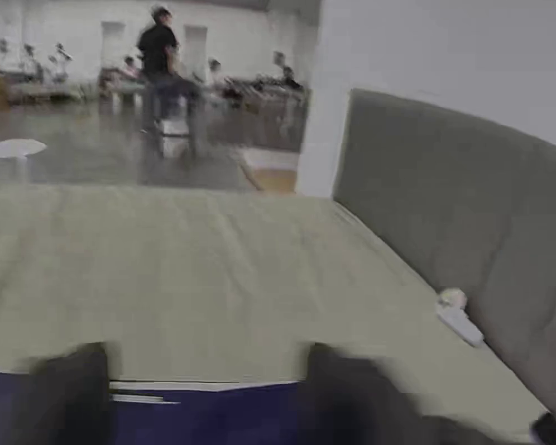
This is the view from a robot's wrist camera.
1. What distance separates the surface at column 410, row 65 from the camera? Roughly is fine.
82 cm
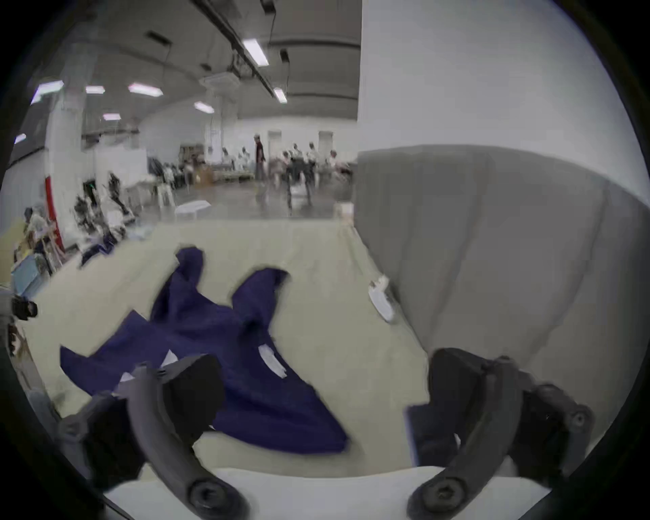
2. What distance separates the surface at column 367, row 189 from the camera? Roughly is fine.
80 cm
